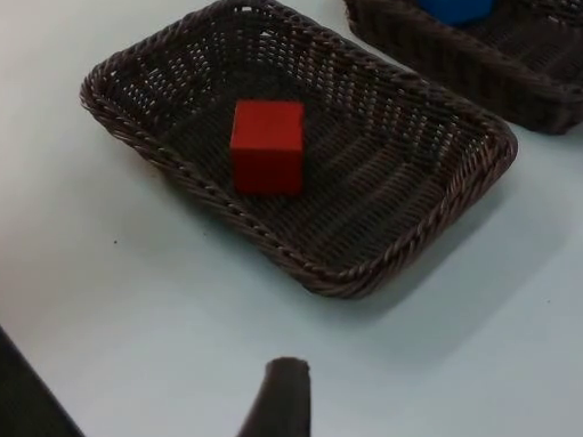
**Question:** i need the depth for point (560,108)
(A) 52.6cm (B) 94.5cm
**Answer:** (A)

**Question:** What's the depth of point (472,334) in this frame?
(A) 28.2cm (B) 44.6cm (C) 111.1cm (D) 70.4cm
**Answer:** (B)

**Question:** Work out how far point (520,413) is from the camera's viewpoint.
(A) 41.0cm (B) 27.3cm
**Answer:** (A)

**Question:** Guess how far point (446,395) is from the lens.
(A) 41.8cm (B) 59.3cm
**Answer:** (A)

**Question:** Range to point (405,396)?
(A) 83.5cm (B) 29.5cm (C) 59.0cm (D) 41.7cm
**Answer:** (D)

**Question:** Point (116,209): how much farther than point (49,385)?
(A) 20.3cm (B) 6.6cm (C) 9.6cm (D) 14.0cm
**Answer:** (C)

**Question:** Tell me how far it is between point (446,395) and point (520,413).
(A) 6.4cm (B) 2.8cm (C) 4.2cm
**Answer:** (C)

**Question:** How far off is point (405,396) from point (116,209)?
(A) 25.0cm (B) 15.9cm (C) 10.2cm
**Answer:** (A)

